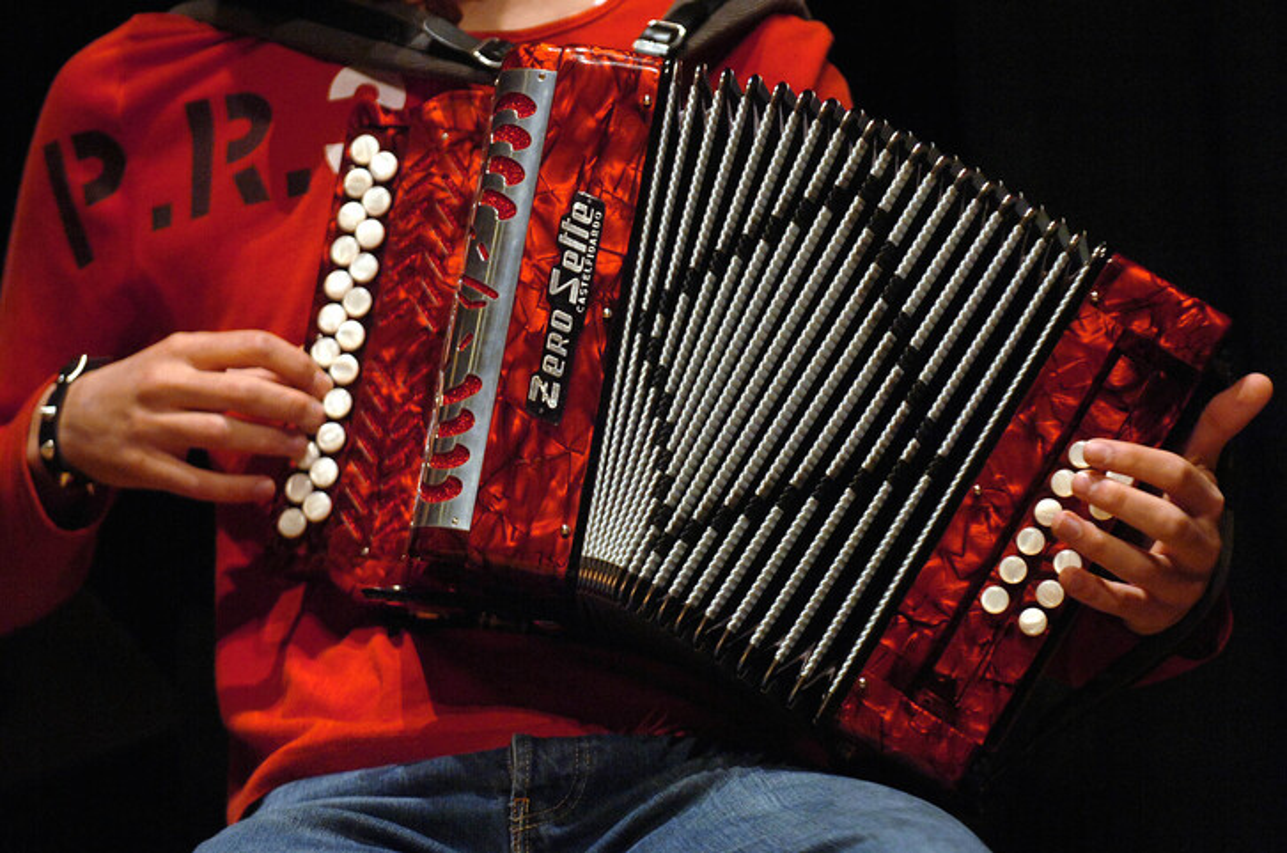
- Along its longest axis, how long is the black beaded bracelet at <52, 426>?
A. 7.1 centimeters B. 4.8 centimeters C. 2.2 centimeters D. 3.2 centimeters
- A
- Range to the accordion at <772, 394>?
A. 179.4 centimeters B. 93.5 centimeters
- B
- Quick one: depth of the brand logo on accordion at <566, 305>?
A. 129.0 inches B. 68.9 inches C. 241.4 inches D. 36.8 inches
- D
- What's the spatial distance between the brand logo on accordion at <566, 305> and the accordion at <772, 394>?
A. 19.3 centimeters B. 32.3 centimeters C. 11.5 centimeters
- C
